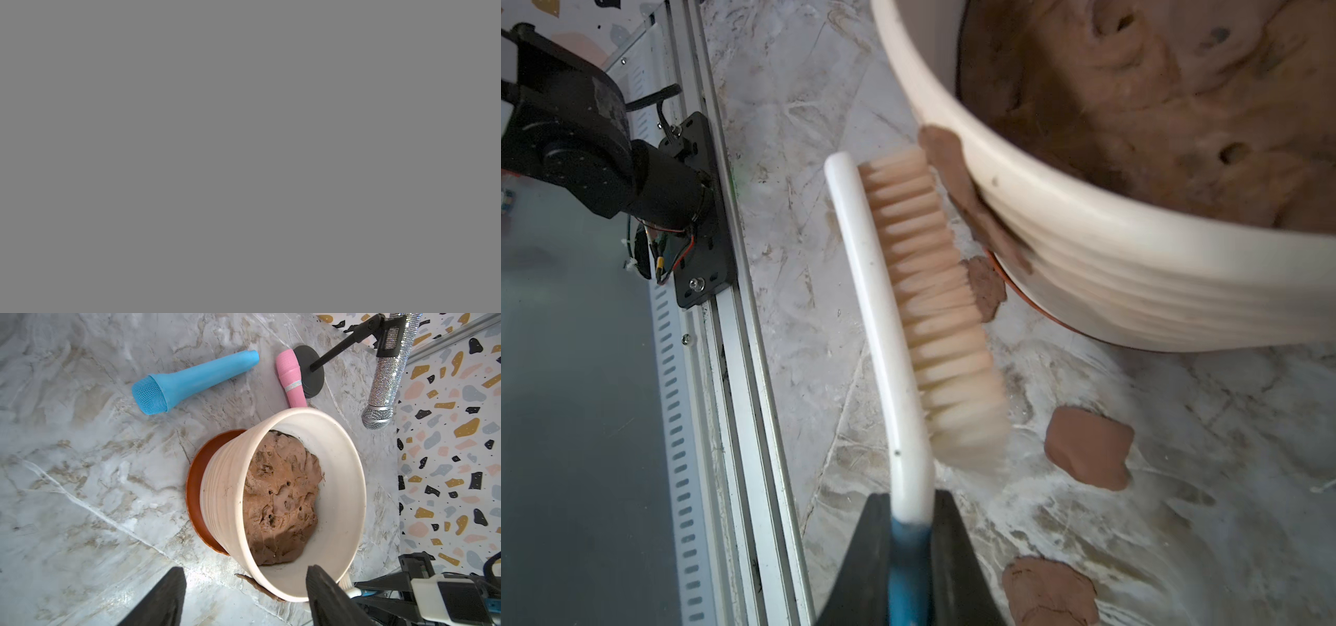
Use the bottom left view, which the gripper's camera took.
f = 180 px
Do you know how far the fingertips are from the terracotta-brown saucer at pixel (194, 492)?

22.0 centimeters away.

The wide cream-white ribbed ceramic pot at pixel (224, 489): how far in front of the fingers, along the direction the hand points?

The wide cream-white ribbed ceramic pot at pixel (224, 489) is 9.1 centimeters ahead.

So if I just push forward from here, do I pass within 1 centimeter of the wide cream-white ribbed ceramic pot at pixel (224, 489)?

nope

